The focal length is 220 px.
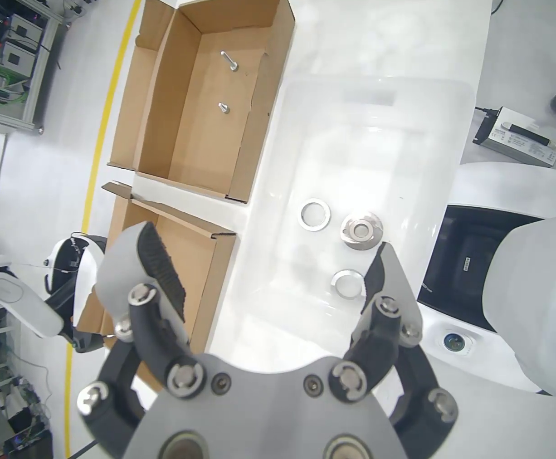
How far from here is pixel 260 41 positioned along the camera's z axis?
371 mm

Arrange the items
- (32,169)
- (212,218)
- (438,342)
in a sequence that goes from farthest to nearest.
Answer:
(32,169)
(438,342)
(212,218)

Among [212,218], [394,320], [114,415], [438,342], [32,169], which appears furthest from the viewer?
[32,169]

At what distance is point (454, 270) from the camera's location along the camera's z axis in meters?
0.636

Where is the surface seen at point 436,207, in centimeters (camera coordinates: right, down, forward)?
(20.4, -2.8, 28.4)

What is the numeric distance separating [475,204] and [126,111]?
3.109ft

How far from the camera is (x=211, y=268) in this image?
34.2cm

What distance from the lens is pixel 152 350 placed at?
63mm

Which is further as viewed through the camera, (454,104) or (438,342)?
(438,342)

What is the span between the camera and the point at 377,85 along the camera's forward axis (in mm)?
309

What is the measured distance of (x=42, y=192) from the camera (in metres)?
1.930

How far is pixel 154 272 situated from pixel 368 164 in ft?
1.016

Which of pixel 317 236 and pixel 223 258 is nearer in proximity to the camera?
pixel 317 236

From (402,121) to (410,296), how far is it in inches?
11.62

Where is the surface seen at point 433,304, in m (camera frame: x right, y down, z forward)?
(0.445, 0.213, 0.618)

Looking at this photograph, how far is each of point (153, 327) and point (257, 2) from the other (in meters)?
0.467

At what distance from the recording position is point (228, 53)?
0.395 metres

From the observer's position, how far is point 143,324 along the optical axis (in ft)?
0.220

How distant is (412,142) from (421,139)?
0.012m

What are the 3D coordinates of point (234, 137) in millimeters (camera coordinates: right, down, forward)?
(-79, -167, 389)

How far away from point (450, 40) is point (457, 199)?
44.1cm

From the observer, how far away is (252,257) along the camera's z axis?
0.376 metres
